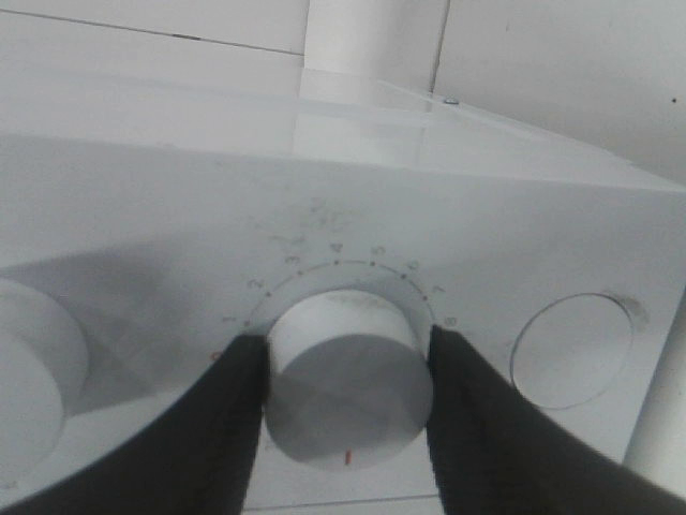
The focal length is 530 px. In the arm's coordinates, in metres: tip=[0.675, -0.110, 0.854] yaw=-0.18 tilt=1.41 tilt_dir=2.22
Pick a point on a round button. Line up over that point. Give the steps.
Round button: at (351, 391)
Where the gripper would land: (344, 376)
Offset right in the picture ~ 0.011 m
Offset up in the picture ~ -0.004 m
Picture right, in the arm's axes = (cos(yaw), sin(yaw)) = (cos(-0.18), sin(-0.18)) = (0.984, -0.179)
Picture up, in the arm's axes = (-sin(yaw), cos(yaw)) = (0.179, 0.984)
Move = offset right * picture right + offset up * picture up = 0.011 * (0.984, -0.179) + (-0.004) * (0.179, 0.984) = (0.010, -0.006) m
Goal = tip + move = (0.675, -0.110) + (0.010, -0.006) = (0.685, -0.116) m
Length of the move = sqrt(0.010**2 + (-0.006)**2) = 0.012 m
Lined up to begin with (within 0.02 m)? 0.012 < 0.02, so yes
